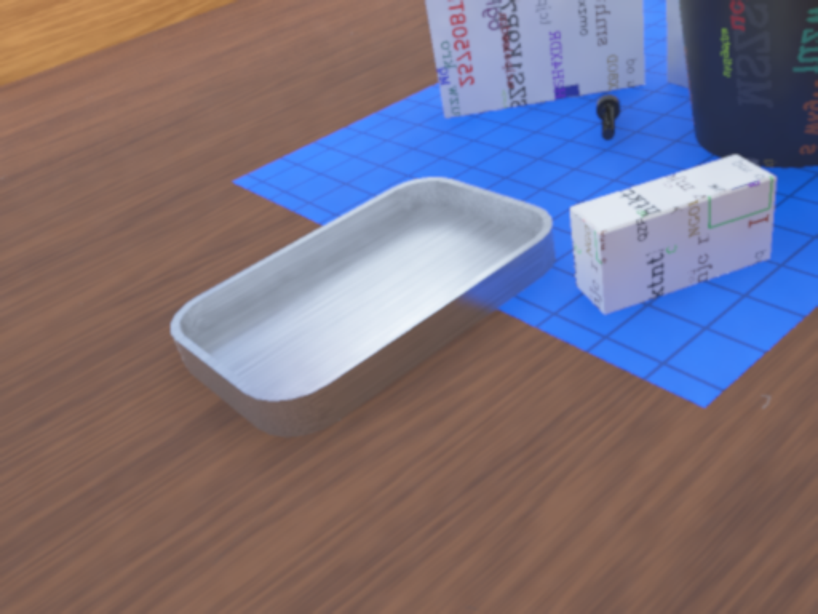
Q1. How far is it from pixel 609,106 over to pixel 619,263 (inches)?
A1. around 5.9 inches

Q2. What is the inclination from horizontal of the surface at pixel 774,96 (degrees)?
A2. around 83 degrees

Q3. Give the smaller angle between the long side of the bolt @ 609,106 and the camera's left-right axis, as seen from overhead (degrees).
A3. around 78 degrees

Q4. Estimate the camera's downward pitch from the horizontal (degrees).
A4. around 34 degrees

